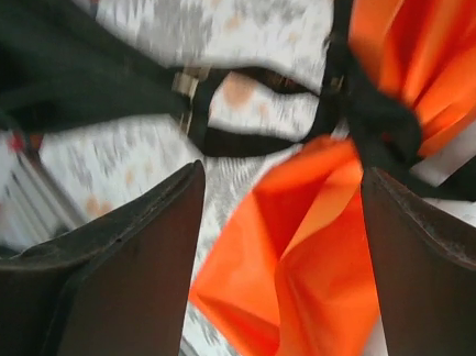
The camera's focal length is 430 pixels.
Prompt: Am I, at my fingertips, closer than 10 cm to the paper at (296, 287)? True or false?
Response: false

